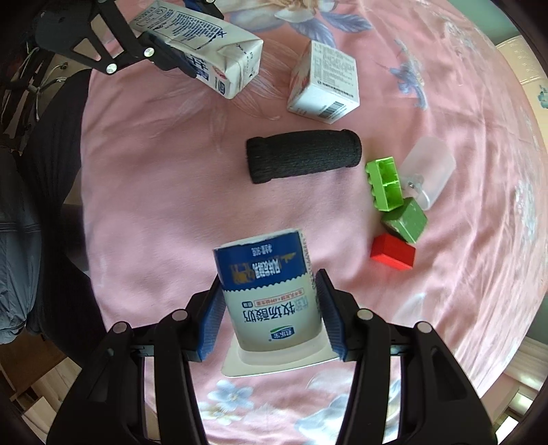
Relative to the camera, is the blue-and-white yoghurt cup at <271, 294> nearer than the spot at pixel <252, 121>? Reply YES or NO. YES.
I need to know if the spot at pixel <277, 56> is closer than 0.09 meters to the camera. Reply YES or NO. NO.
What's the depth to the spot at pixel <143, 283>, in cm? 14.5 centimeters.
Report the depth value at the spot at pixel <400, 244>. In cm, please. 16.1 centimeters.
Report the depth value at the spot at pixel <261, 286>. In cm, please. 8.4 centimeters.
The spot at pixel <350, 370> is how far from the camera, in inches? 6.3 inches.
